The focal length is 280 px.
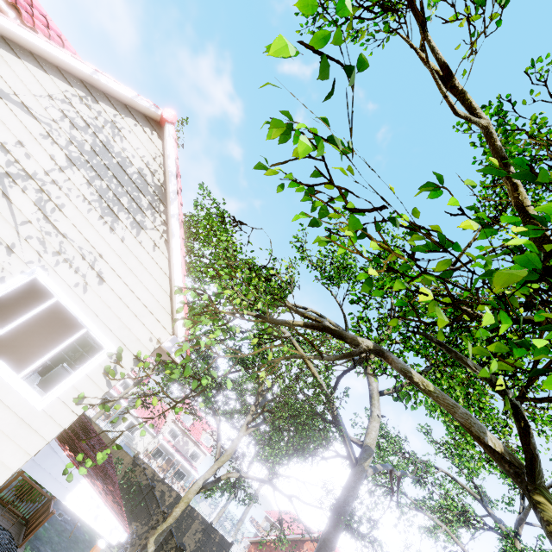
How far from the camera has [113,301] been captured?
17.8 feet

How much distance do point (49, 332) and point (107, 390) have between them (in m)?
3.45

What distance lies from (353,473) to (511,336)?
10.2 meters

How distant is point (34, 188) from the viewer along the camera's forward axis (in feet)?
16.6

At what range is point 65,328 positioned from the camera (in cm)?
732

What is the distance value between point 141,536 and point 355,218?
1981 cm

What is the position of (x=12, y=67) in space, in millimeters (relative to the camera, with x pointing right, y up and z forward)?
(-4952, 3915, 5188)

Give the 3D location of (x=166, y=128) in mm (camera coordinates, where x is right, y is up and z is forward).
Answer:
(-2563, 3448, 6434)

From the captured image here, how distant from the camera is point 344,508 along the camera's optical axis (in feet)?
40.5

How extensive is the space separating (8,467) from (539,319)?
24.1 ft

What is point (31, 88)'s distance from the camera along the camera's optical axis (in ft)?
17.4

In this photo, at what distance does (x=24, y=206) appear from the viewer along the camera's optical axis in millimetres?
4926

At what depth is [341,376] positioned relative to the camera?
1484 centimetres

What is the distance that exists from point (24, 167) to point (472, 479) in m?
45.8

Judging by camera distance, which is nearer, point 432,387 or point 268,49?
point 268,49

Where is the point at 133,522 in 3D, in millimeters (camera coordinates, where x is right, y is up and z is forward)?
(-7863, -13564, 15203)

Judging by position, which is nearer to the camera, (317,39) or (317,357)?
(317,39)

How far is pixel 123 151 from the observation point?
19.8 feet

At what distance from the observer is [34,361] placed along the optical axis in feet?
22.5

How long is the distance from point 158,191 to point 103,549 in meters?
16.8

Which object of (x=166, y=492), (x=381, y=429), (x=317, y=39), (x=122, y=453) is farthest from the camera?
(x=381, y=429)

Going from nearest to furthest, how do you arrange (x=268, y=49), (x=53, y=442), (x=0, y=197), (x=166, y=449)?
(x=268, y=49)
(x=0, y=197)
(x=53, y=442)
(x=166, y=449)

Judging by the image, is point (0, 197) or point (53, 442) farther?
point (53, 442)
